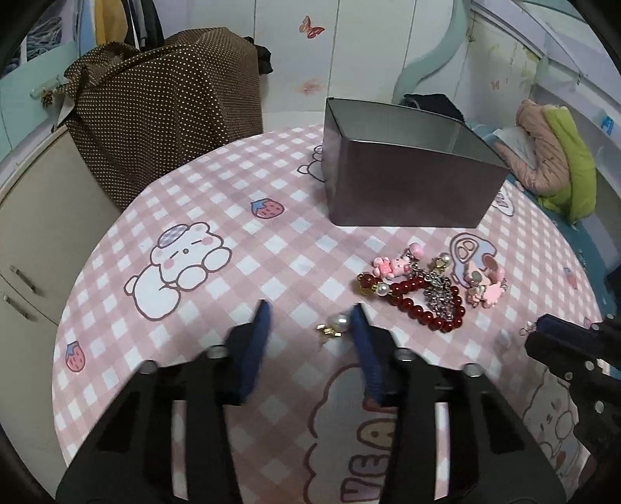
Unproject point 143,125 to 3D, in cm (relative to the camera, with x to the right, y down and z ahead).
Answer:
(-41.9, -31.1, 42.7)

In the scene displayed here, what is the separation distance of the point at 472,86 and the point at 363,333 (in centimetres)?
168.9

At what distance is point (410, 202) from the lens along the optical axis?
0.155 m

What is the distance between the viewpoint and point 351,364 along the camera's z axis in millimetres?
111

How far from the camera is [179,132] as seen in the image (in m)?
0.450

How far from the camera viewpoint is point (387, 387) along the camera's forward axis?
6.4 cm

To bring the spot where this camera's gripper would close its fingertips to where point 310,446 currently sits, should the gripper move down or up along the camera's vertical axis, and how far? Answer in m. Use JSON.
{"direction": "down", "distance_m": 0.057}

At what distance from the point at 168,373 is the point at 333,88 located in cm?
134.7

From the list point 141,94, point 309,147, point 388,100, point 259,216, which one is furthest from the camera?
point 388,100

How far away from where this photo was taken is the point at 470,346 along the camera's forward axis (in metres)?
0.115

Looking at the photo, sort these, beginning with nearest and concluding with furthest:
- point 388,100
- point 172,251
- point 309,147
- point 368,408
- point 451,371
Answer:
1. point 451,371
2. point 368,408
3. point 172,251
4. point 309,147
5. point 388,100

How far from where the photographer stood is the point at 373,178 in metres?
0.139

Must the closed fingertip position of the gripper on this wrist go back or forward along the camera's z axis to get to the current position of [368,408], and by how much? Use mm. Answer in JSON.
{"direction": "back", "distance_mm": 35}

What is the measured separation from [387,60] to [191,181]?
50.62 inches

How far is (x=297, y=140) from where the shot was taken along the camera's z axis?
0.255 meters

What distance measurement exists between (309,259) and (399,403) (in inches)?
4.09

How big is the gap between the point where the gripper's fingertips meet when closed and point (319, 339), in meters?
0.017

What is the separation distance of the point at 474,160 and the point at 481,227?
0.086 m

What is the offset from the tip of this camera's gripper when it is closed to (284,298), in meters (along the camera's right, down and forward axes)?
(-0.015, -0.007, 0.003)

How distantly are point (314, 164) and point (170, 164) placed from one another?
1.603 feet

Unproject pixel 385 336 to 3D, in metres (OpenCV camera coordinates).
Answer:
(0.031, 0.036, 0.090)

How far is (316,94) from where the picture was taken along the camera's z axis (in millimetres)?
1075

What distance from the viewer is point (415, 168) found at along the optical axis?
0.133 metres

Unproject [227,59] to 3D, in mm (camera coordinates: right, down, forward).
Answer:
(-222, -504, 454)

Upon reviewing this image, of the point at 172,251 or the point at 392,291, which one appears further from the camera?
the point at 172,251

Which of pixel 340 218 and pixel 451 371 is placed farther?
pixel 340 218

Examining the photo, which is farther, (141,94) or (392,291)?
(141,94)
